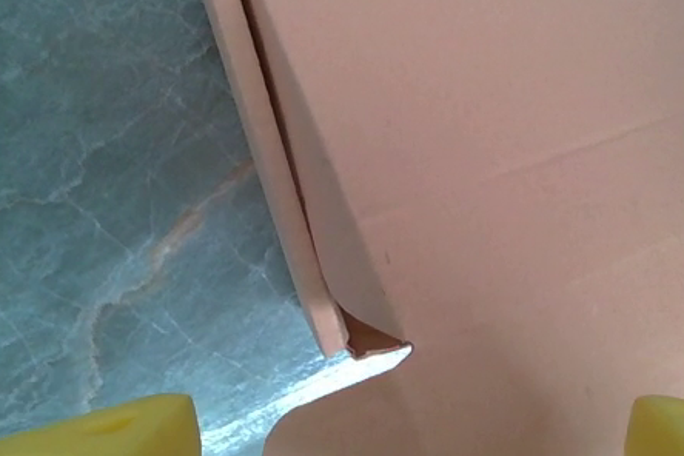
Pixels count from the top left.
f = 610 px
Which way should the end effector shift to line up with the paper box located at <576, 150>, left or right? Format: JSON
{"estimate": "right"}
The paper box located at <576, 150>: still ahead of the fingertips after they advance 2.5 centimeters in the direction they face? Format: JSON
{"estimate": true}
